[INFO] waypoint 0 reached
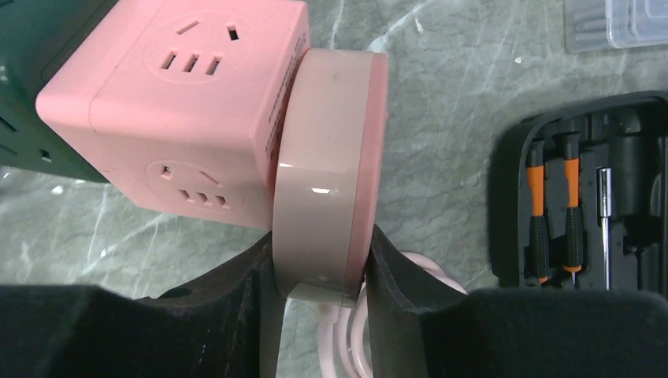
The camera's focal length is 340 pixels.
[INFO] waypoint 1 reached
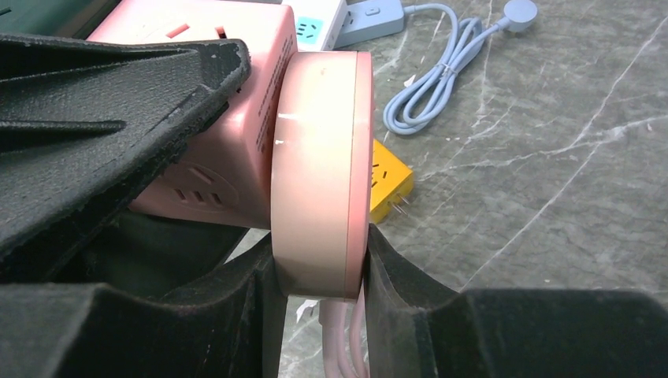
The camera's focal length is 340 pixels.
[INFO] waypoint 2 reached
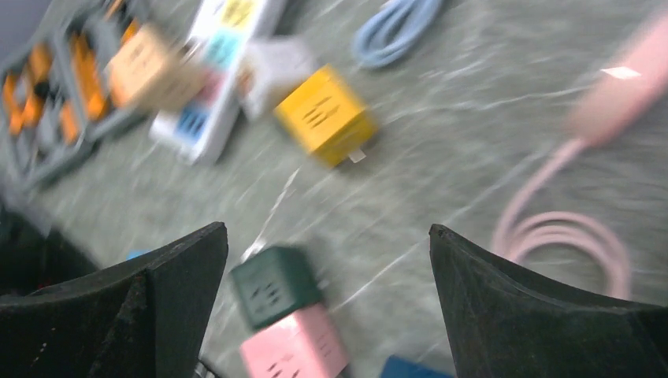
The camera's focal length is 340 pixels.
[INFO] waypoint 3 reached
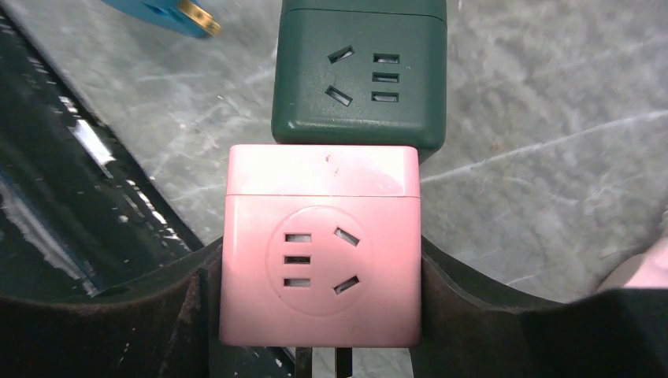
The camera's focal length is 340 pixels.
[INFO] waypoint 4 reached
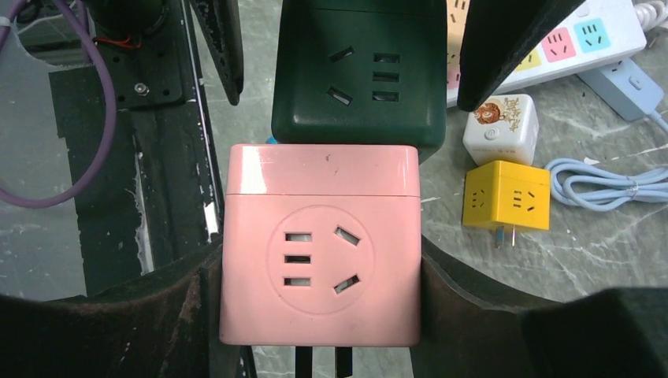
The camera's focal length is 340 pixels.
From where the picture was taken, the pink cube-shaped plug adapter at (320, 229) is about 99 millimetres away.
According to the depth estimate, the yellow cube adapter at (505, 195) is 314 millimetres from the camera.
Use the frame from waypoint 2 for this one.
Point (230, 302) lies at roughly 351 millimetres from the camera.
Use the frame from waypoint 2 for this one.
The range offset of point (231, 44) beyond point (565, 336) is 296 millimetres.
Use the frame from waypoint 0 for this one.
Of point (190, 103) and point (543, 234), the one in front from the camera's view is point (190, 103).
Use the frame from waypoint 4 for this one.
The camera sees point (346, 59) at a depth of 107 millimetres.
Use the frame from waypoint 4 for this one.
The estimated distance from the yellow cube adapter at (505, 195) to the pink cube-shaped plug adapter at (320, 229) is 267 millimetres.
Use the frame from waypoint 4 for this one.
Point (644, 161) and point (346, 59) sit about 489 millimetres from each other.
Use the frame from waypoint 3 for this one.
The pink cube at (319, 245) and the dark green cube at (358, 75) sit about 57 millimetres from each other.
